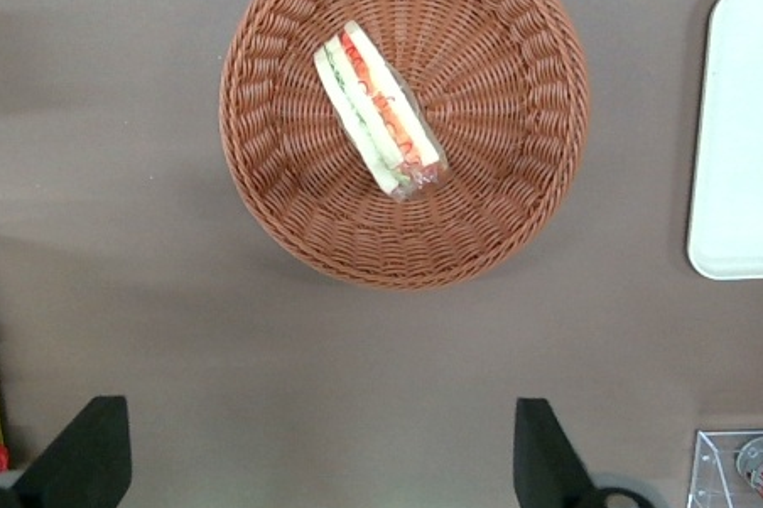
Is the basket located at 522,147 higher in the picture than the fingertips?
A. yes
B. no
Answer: A.
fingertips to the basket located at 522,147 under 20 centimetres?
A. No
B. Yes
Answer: A.
